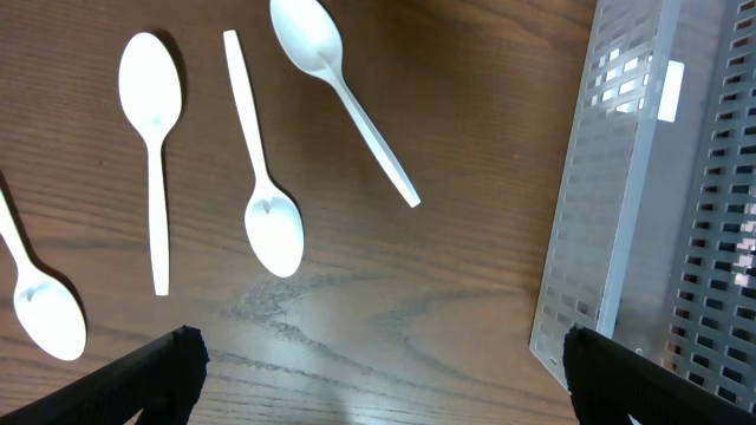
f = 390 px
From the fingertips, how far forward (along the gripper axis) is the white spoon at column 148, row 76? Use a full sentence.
For the fingertips to be even with the white spoon at column 148, row 76, the arm must advance 18.7 cm.
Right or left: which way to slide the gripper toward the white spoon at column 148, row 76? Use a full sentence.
To center on the white spoon at column 148, row 76, the arm must translate left.
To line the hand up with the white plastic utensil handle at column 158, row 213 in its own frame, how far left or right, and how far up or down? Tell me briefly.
You'd move 14.8 cm to the left and 4.0 cm down.
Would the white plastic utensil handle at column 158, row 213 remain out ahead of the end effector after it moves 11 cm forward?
yes
